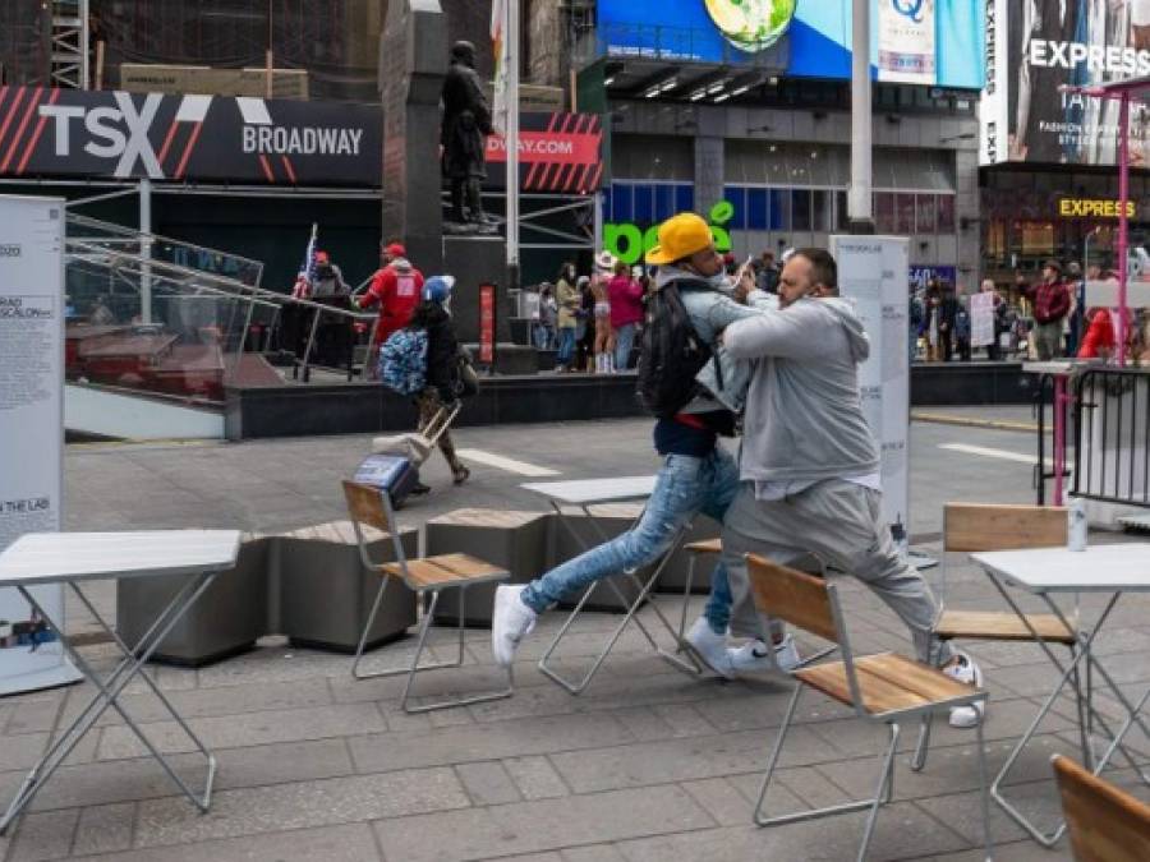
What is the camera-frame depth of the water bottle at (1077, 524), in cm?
425.4
